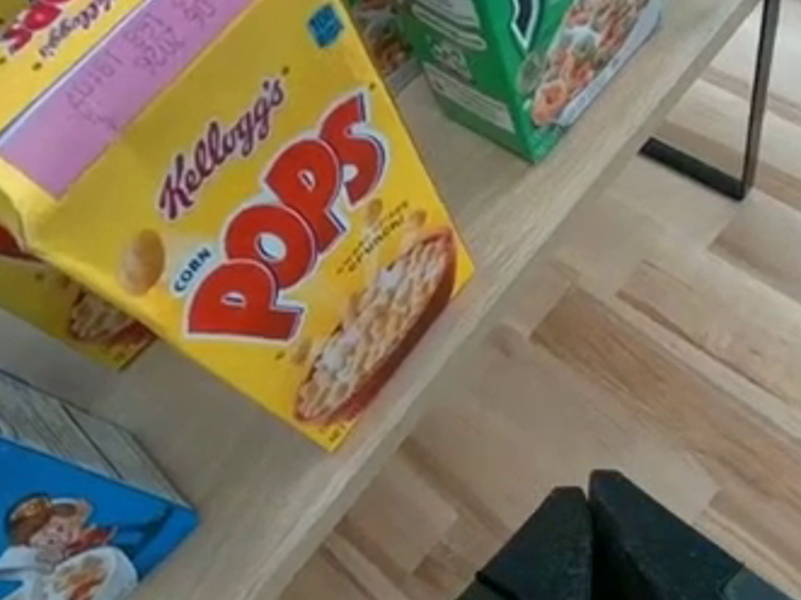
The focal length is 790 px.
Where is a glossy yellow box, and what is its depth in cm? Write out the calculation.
Location: (170, 134)
Opposite edges: (113, 299), (342, 5)
Span in the image = √((342 - 113)² + (299 - 5)²) = 373 px
Actual span ≈ 7.0 cm
Depth = focal length × actual span / span in the image = 790 × 7.0 / 373 = 14.8 cm
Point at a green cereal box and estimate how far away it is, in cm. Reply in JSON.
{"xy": [536, 8], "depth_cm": 21.0}
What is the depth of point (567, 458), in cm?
37.3
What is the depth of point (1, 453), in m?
0.17
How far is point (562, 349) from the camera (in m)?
0.39
